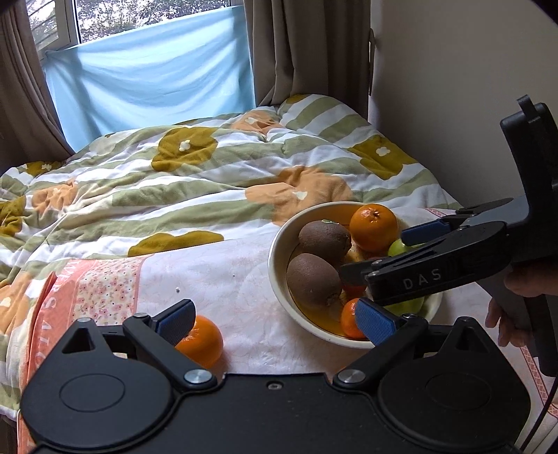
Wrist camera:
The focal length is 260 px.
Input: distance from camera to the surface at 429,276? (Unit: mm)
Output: 118
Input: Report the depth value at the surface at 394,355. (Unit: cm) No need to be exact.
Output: 7
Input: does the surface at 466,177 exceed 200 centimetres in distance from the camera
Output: no
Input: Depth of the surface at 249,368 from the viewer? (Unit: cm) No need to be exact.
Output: 22
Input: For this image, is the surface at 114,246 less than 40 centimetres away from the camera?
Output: no
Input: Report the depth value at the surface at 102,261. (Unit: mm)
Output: 355
